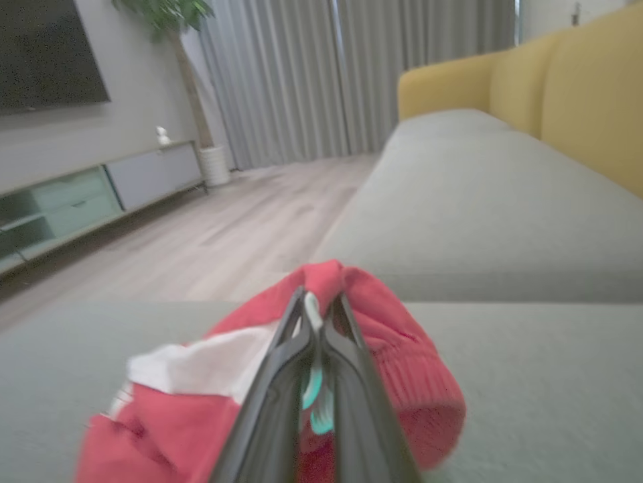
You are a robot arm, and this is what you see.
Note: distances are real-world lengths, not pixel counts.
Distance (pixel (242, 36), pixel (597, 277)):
3.94 meters.
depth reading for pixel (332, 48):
3.33 meters.
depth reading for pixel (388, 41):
3.17 meters.
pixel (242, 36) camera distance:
3.50 meters.
